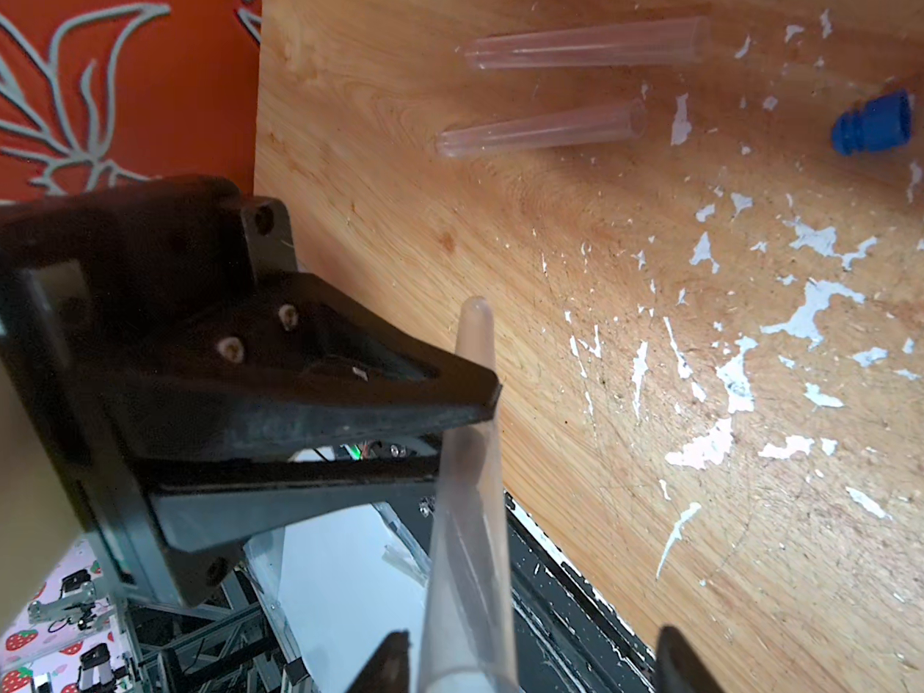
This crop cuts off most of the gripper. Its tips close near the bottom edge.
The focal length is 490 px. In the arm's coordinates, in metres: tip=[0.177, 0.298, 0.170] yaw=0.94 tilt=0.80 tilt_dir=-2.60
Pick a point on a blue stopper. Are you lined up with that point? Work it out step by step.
Blue stopper: at (875, 127)
Where the gripper would land if lowered straight down: (537, 656)
Gap right in the picture ~ 0.019 m
Gap up in the picture ~ 0.113 m
Picture right, in the arm's axes = (cos(yaw), sin(yaw)) = (cos(0.94), sin(0.94)) = (0.590, 0.808)
Picture up, in the arm's axes = (-sin(yaw), cos(yaw)) = (-0.808, 0.590)
Move = gap right * picture right + gap up * picture up = 0.019 * (0.590, 0.808) + 0.113 * (-0.808, 0.590) = (-0.080, 0.082) m
Goal = tip + move = (0.177, 0.298) + (-0.080, 0.082) = (0.097, 0.380) m
Distance to move = sqrt((-0.080)**2 + 0.082**2) = 0.115 m
Lined up (within 0.02 m)? 0.115 >= 0.02, so no
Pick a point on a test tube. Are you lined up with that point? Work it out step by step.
Test tube: at (664, 42)
Where the gripper would land if lowered straight down: (537, 656)
Gap right in the picture ~ -0.068 m (measured in the arm's xy plane; from this camera angle, the point appears right of the landing spot)
Gap up in the picture ~ 0.164 m
Picture right, in the arm's axes = (cos(yaw), sin(yaw)) = (cos(0.94), sin(0.94)) = (0.590, 0.808)
Picture up, in the arm's axes = (-sin(yaw), cos(yaw)) = (-0.808, 0.590)
Move = gap right * picture right + gap up * picture up = -0.068 * (0.590, 0.808) + 0.164 * (-0.808, 0.590) = (-0.173, 0.042) m
Goal = tip + move = (0.177, 0.298) + (-0.173, 0.042) = (0.004, 0.340) m
Distance to move = sqrt((-0.173)**2 + 0.042**2) = 0.178 m
Lined up (within 0.02 m)? 0.178 >= 0.02, so no
